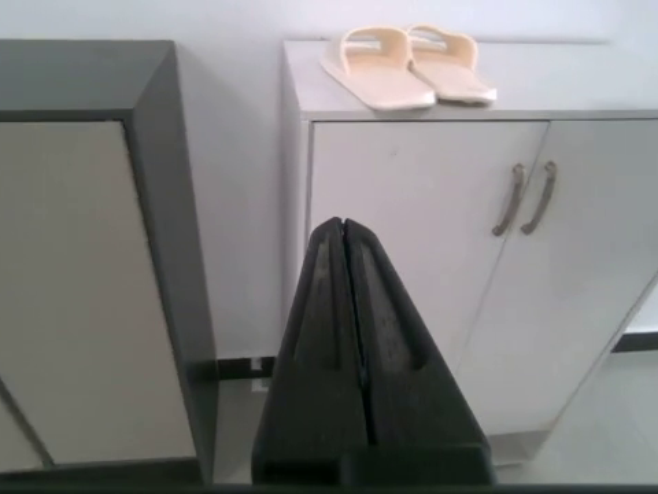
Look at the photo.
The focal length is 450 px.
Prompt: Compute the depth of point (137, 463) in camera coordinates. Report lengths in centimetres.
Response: 74.5 centimetres

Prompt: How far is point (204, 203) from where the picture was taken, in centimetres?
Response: 76.4 centimetres

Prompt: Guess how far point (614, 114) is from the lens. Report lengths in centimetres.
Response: 46.8 centimetres

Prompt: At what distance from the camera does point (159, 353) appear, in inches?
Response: 23.3 inches

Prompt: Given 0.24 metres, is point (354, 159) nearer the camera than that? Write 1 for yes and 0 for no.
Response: 0

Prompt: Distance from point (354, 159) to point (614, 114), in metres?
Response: 0.272 metres

